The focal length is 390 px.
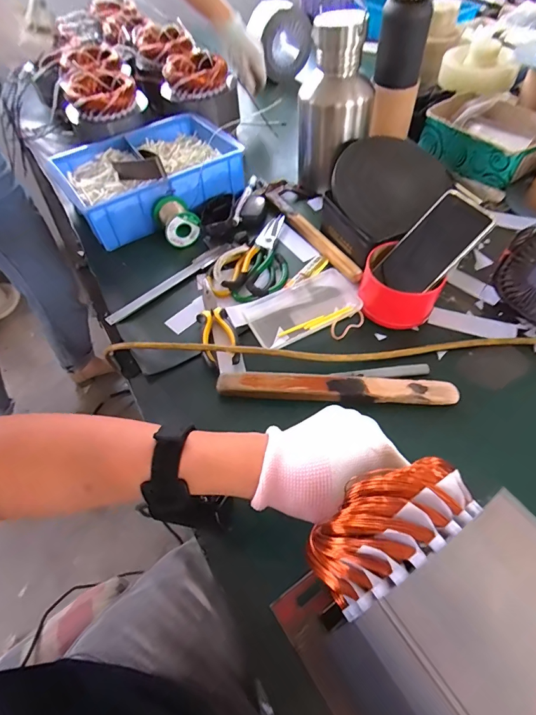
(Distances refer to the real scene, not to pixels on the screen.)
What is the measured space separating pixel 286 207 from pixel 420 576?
2.004ft

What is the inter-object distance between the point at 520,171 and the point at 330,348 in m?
0.522

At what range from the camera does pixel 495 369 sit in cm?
48.7

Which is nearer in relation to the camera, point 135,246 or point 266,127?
point 135,246

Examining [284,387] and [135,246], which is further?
[135,246]

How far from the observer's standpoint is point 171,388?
0.497 metres

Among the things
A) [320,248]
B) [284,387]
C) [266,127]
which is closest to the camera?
[284,387]

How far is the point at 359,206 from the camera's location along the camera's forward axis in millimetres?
611

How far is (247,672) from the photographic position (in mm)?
521

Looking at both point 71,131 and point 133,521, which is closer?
point 71,131

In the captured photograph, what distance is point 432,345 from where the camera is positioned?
0.516 meters

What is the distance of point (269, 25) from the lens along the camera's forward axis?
97.6cm

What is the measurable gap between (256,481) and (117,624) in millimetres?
349

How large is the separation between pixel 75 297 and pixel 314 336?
0.915 metres

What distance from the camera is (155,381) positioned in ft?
1.637

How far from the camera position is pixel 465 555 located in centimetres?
19.2

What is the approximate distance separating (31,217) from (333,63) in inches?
31.71

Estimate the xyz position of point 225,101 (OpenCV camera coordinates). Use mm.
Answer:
(-87, -530, 807)

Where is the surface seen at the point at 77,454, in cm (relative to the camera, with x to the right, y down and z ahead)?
(-14.2, 7.2, 29.0)

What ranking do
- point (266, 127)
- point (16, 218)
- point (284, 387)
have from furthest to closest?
point (16, 218) > point (266, 127) > point (284, 387)

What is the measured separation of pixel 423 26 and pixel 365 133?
163 millimetres

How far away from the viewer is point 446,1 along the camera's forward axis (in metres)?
0.852

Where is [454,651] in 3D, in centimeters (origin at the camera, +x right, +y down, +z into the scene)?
(8.6, 13.6, 18.0)
